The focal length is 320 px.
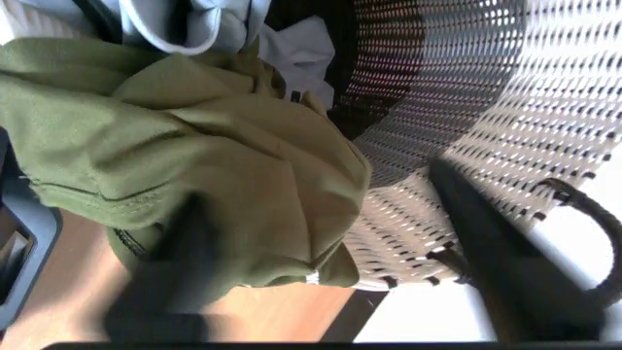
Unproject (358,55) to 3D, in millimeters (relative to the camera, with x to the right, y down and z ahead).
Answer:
(89, -227, 589)

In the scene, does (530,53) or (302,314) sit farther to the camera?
(302,314)

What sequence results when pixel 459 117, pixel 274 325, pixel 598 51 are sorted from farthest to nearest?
1. pixel 274 325
2. pixel 459 117
3. pixel 598 51

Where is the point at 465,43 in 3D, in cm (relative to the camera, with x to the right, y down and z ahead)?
(23.2, -20.3, 47.3)

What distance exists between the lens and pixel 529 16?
15.97 inches

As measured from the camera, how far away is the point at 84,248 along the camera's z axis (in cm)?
48.4

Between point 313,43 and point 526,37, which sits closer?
point 526,37

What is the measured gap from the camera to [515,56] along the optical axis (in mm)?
426

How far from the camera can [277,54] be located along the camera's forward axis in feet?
1.61

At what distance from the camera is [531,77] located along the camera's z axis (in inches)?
16.04

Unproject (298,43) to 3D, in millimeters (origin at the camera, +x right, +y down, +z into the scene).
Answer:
(-19, -219, 514)

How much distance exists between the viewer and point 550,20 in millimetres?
388

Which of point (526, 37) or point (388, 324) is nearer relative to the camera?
point (526, 37)

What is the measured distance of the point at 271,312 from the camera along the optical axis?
2.373ft

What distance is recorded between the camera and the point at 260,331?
28.62 inches

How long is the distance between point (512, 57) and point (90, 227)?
2.158ft

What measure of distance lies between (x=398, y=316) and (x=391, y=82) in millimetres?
554

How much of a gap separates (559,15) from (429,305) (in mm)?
605

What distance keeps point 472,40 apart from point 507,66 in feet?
0.22

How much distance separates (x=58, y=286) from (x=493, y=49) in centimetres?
74.8

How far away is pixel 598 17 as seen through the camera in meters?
0.35

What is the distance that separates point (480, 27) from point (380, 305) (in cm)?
65.4

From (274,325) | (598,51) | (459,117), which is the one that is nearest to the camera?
(598,51)
